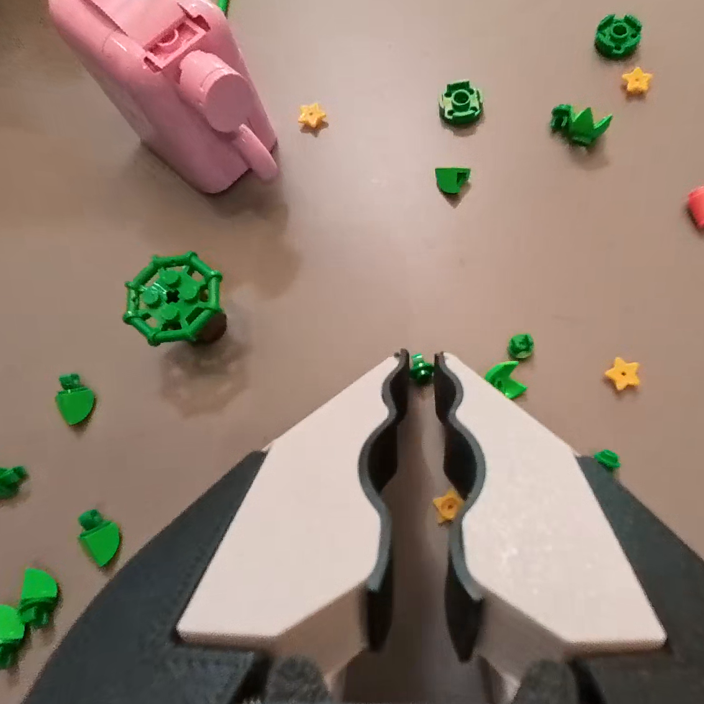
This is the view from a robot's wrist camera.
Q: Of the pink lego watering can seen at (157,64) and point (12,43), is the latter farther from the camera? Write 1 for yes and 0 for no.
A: 1
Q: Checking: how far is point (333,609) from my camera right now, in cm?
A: 6.5 cm.
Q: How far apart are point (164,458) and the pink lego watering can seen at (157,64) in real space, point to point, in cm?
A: 10.9 cm.
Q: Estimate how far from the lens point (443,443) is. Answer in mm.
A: 145 mm.
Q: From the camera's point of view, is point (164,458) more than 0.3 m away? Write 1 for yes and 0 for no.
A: 0
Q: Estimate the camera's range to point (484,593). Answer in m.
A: 0.064 m.
